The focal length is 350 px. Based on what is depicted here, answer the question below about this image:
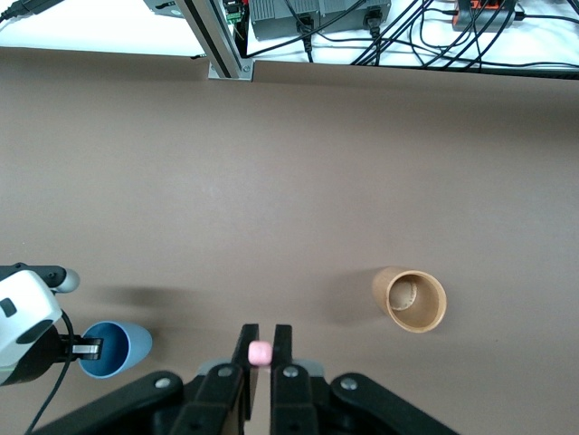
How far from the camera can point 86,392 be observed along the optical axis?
2.029 feet

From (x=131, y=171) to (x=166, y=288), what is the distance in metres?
0.223

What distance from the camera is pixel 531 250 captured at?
0.576 meters

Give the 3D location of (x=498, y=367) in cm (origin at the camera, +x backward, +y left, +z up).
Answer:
(-56.8, -33.8, -24.3)

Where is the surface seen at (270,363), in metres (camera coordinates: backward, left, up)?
(-0.127, 0.008, -0.053)

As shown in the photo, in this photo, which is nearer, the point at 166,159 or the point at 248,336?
the point at 248,336

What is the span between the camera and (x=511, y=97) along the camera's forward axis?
23.47 inches

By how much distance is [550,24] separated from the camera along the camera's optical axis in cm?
60.0

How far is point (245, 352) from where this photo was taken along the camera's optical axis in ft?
0.438

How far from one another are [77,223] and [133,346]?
259 millimetres

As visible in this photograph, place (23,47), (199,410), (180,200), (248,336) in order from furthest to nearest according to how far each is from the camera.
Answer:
(23,47), (180,200), (248,336), (199,410)

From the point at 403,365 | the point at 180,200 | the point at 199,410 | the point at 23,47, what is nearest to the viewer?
the point at 199,410

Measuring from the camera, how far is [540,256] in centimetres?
57.4

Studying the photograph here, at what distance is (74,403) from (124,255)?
27.8 cm

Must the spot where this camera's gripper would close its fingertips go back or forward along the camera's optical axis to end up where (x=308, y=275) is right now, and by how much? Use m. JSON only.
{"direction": "forward", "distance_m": 0.438}

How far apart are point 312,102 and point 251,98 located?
112 mm

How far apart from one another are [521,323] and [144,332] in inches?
24.92

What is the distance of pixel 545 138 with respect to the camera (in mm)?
587

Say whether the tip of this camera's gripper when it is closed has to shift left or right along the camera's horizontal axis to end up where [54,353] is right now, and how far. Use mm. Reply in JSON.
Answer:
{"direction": "left", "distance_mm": 275}

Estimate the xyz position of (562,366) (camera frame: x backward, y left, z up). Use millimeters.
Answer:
(-560, -436, -238)

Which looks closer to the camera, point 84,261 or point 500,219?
point 500,219

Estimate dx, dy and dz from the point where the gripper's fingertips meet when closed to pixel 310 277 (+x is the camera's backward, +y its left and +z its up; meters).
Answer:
(-0.438, -0.043, -0.041)

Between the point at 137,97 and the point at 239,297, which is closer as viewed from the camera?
the point at 239,297

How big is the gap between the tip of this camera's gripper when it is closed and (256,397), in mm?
499

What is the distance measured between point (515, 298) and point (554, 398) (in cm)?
16.5

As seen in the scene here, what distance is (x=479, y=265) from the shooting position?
0.581 meters

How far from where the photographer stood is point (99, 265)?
632mm
